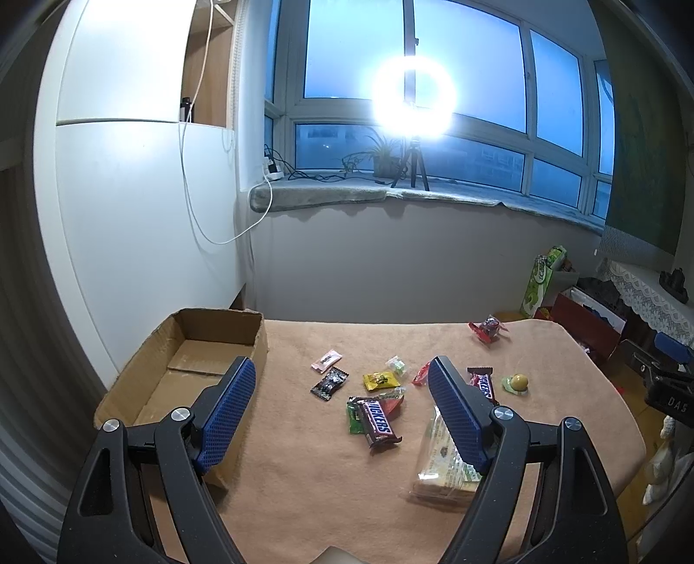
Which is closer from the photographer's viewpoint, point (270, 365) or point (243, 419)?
point (243, 419)

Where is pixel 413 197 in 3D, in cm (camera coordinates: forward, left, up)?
(77.0, -21.8, 28.2)

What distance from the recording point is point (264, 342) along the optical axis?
1.238 ft

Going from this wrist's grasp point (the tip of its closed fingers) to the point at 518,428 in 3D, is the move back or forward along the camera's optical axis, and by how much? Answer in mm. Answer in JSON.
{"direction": "back", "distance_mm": 69}

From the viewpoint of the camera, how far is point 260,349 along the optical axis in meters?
0.350

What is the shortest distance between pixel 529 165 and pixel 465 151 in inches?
20.41

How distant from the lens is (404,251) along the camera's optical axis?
851mm

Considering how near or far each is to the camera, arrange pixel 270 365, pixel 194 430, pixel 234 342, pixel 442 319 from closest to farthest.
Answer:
pixel 194 430, pixel 270 365, pixel 234 342, pixel 442 319

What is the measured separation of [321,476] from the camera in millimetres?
227

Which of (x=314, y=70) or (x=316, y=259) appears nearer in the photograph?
(x=316, y=259)

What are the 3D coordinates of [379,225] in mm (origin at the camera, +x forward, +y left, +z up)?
(815, -115, 197)

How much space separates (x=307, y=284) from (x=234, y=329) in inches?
20.33

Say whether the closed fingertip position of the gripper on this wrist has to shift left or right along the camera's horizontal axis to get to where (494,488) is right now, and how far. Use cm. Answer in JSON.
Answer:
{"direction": "right", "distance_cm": 3.7}

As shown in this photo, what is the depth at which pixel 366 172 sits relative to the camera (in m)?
1.306

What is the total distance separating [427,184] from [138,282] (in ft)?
2.717

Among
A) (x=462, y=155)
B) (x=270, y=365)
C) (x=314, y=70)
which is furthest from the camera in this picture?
(x=462, y=155)

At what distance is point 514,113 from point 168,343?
2093 millimetres

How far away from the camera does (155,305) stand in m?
0.394

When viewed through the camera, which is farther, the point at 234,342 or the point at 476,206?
the point at 476,206

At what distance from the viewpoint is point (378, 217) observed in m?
0.803

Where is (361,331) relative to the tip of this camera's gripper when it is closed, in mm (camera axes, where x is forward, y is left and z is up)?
(330, -33, -39)

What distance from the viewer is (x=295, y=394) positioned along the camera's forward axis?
33.1 cm

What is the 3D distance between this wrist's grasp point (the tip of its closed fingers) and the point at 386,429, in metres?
0.189

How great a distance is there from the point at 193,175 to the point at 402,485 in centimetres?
65.9

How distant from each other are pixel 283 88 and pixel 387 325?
142.7 centimetres

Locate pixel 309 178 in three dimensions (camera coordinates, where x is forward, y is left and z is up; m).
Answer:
(1.041, 0.138, 0.461)

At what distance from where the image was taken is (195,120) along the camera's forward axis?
61.3 centimetres
